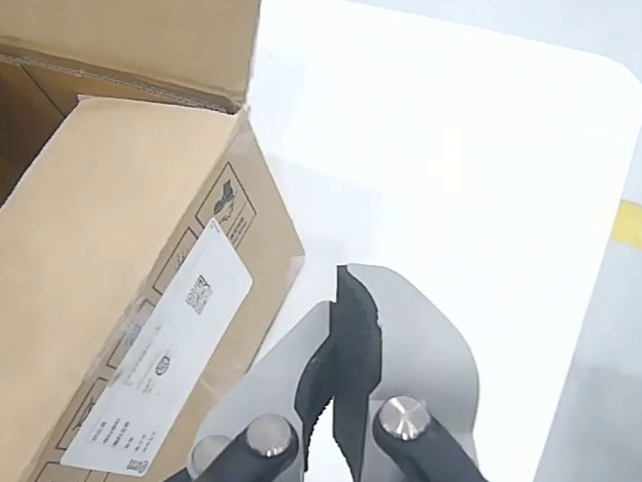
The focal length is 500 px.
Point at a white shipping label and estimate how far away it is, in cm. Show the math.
Pixel: (120, 438)
Edges: (100, 469), (235, 251)
Span in the image = sqrt((235 - 100)^2 + (469 - 251)^2) = 256 px
True span: about 13.0 cm
Distance = focal length * true span / span in the image = 500 * 13.0 / 256 = 25.4 cm
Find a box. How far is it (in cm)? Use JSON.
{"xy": [38, 99], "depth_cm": 31.0}
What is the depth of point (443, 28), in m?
0.45
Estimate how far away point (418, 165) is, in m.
0.40
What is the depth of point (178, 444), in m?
0.30
